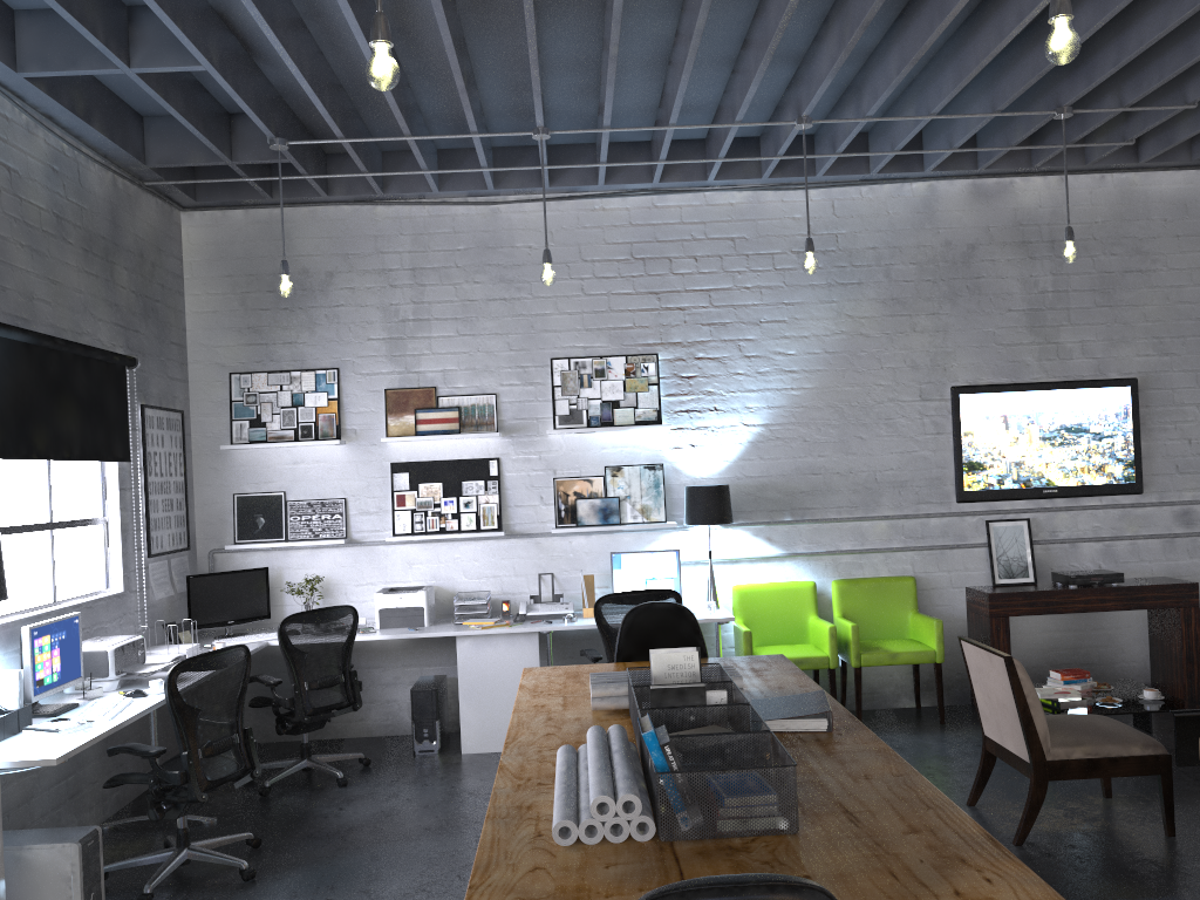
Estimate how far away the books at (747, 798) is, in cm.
243.2
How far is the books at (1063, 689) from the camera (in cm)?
620.9
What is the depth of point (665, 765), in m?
2.362
